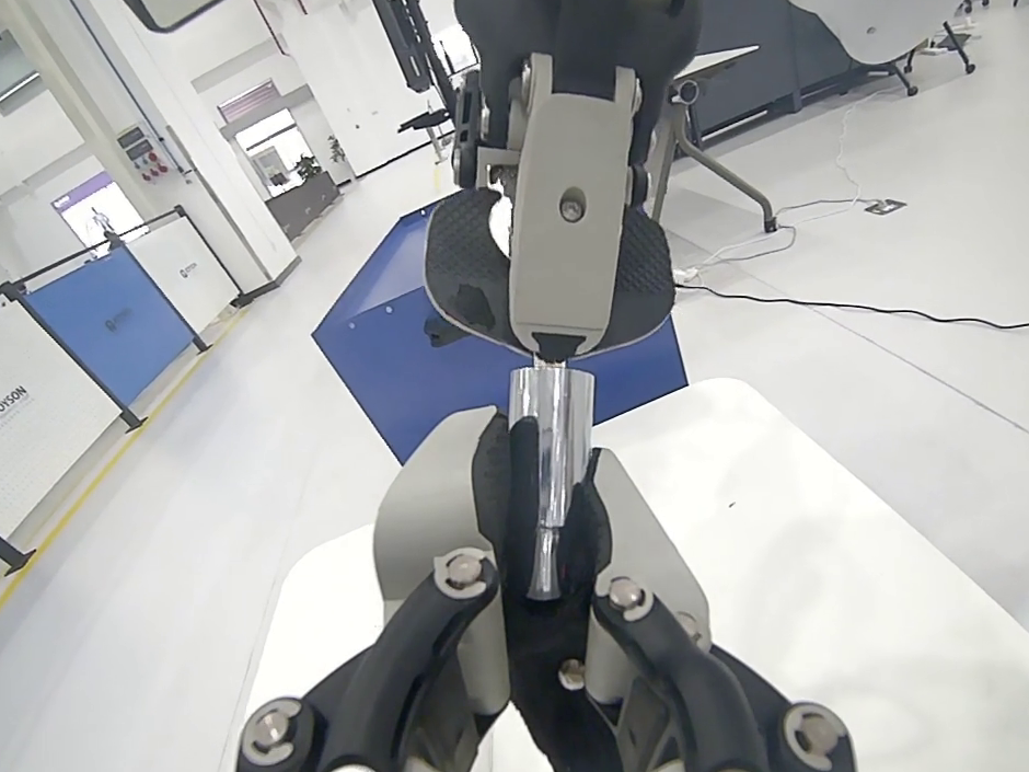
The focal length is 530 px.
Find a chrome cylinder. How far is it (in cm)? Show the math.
Position in the image: (547, 393)
Edge pixels: (544, 599), (552, 365)
Size in the image = √((552 − 544)² + (599 − 365)²) = 234 px
True size ≈ 5.0 cm
Depth = focal length × true size / size in the image = 530 × 5.0 / 234 = 11.3 cm
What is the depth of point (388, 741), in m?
0.066
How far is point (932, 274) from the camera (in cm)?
168.5
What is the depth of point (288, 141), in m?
5.859
